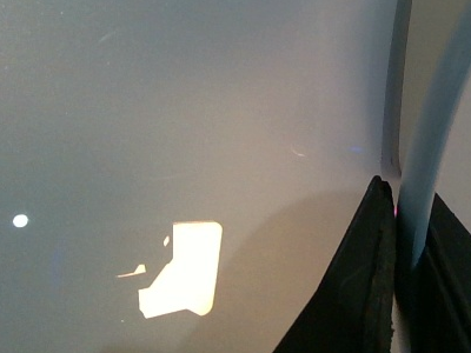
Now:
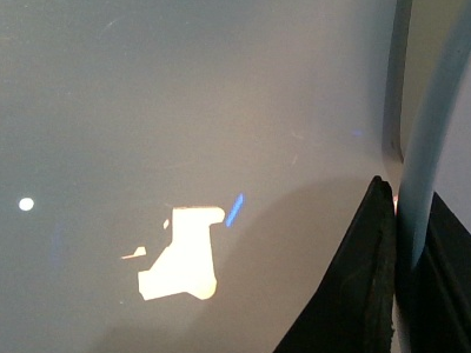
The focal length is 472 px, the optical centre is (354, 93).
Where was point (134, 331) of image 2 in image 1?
[134, 349]
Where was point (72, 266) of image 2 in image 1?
[73, 283]
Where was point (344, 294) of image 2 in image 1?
on the gripper
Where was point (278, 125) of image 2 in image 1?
[278, 142]
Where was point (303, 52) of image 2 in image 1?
[302, 70]
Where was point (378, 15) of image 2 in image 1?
[376, 34]
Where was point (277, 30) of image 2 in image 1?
[277, 48]
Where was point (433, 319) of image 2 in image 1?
on the gripper
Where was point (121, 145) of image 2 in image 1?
[124, 162]
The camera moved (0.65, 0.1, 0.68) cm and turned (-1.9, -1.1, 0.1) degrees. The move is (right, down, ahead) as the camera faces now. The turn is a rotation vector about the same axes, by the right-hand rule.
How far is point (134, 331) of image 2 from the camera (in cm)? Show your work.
Match in image 1: (134, 349)
Lens distortion: small
Corrected for the turn = (134, 349) rotated by (1.9, 1.1, -0.1) degrees = (149, 327)
Disparity in x = 149 - 134 = 15 px
Pixels from centre = 149 - 354 = -205 px
Depth = (focal length * move right - pixels from centre * move ahead) / disparity = (472 * 0.65 - (-205) * 0.68) / 15 = (306.8 - (-139.4)) / 15 = 446.2 / 15 = 29.7 cm
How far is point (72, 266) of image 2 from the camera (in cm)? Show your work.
Match in image 1: (73, 283)
Lens distortion: small
Corrected for the turn = (73, 283) rotated by (1.9, 1.1, -0.1) degrees = (89, 264)
Disparity in x = 89 - 72 = 17 px
Pixels from centre = 89 - 354 = -265 px
Depth = (focal length * move right - pixels from centre * move ahead) / disparity = (472 * 0.65 - (-265) * 0.68) / 17 = (306.8 - (-180.2)) / 17 = 487 / 17 = 28.6 cm
